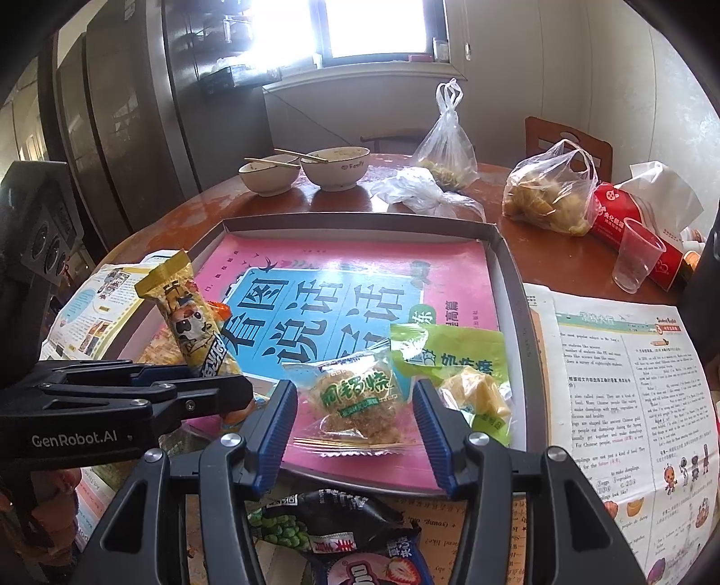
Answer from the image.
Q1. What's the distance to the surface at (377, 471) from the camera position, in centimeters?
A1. approximately 12.4 cm

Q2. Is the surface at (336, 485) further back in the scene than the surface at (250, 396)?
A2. no

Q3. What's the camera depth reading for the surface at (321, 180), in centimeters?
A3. approximately 39.0 cm

